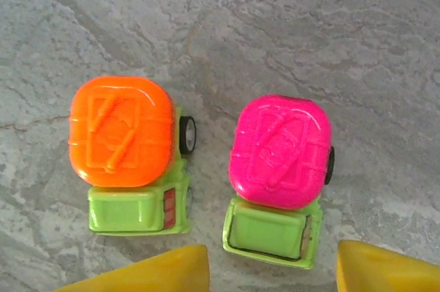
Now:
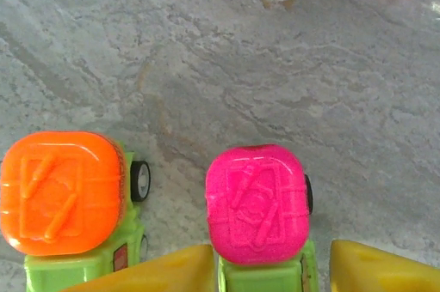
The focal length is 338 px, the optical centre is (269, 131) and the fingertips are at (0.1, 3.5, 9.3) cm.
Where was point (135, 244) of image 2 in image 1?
[182, 191]
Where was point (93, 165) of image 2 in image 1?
[148, 105]
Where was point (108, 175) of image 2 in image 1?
[161, 116]
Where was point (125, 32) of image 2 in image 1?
out of view
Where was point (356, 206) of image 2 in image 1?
[394, 168]
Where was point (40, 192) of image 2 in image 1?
[103, 127]
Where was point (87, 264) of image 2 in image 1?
[141, 198]
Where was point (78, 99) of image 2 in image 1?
[133, 61]
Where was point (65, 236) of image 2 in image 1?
[125, 168]
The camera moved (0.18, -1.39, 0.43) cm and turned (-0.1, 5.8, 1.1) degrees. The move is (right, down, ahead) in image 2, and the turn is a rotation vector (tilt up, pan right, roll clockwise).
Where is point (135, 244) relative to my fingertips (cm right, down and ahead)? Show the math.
In image 1: (182, 191)
Lens distortion: small
With the camera's turn undone = (182, 191) rotated by (0.1, -5.8, -1.1) degrees = (146, 194)
Parallax in y = 194 - 244 = -50 px
Pixels from centre = 194 - 131 = 63 px
Depth = (focal length * move down - pixels from centre * move ahead) / parallax = (338 * (-1.39) - 63 * 0.43) / (-50) = (-469.82 - 27.09) / (-50) = -496.91 / (-50) = 9.9 cm
Right of the camera = (x - centre x) * depth / focal length = (135 - 269) * 9.9 / 338 = -3.9 cm
Down from the camera = (y - centre y) * depth / focal length = (244 - 131) * 9.9 / 338 = 3.3 cm
Offset = (right, down, depth) - fingertips = (-3.9, 3.3, 9.9) - (0.1, 3.5, 9.3) = (-4.0, -0.2, 0.6) cm
Between the fingers? maybe
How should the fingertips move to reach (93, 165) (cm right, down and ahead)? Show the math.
In image 1: (148, 105)
Lens distortion: small
With the camera's turn undone = (148, 105) rotated by (0.1, -5.8, -1.1) degrees = (107, 106)
Parallax in y = 106 - 165 = -59 px
Pixels from centre = 106 - 131 = -25 px
Depth = (focal length * move down - pixels from centre * move ahead) / parallax = (338 * (-1.39) - (-25) * 0.43) / (-59) = (-469.82 - (-10.75)) / (-59) = -459.07 / (-59) = 7.8 cm
Right of the camera = (x - centre x) * depth / focal length = (93 - 269) * 7.8 / 338 = -4.1 cm
Down from the camera = (y - centre y) * depth / focal length = (165 - 131) * 7.8 / 338 = 0.8 cm
Offset = (right, down, depth) - fingertips = (-4.1, 0.8, 7.8) - (0.1, 3.5, 9.3) = (-4.2, -2.7, -1.5) cm
Between the fingers? no
